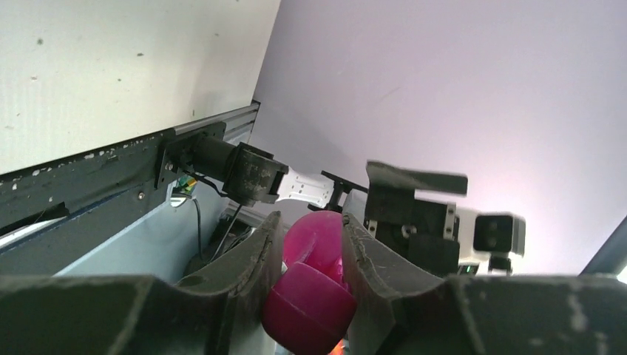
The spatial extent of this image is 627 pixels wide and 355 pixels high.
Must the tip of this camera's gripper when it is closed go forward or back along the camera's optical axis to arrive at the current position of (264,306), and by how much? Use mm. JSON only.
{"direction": "back", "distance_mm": 70}

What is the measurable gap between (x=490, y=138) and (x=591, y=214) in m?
0.31

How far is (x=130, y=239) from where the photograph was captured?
427 mm

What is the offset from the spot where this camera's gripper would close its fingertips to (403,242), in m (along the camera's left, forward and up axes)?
(-0.096, 0.190, -0.051)

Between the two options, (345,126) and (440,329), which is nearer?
(440,329)

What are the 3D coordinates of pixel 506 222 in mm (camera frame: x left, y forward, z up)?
(-186, 307, -43)

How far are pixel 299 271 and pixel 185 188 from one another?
0.49 meters

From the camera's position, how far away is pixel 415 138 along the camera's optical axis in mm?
757

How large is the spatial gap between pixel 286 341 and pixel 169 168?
410 millimetres

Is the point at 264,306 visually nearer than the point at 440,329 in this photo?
No

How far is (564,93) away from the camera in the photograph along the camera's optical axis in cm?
67.8

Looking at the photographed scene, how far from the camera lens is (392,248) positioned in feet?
1.12

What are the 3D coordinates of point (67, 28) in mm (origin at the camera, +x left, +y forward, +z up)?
(180, 229, 110)

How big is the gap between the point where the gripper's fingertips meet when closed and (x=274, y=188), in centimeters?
34.3

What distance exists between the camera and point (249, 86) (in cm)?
66.1

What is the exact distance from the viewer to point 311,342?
0.281ft

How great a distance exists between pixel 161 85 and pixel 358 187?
0.43m

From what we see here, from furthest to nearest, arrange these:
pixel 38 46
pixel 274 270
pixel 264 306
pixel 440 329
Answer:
pixel 38 46 > pixel 274 270 > pixel 264 306 > pixel 440 329

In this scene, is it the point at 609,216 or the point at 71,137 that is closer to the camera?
the point at 71,137

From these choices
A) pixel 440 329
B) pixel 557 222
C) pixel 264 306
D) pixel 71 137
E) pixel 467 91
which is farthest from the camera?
pixel 557 222

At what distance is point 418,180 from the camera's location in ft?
1.03

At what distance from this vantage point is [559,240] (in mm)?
781

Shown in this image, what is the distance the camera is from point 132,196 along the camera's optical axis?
38.7 centimetres

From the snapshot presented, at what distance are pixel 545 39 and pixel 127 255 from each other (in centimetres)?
86.6

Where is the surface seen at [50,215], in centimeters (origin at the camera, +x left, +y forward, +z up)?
(23.3, 27.7, -3.2)

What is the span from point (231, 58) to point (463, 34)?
0.49 meters

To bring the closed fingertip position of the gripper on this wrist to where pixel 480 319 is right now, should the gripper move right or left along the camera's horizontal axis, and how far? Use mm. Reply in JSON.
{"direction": "right", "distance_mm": 18}
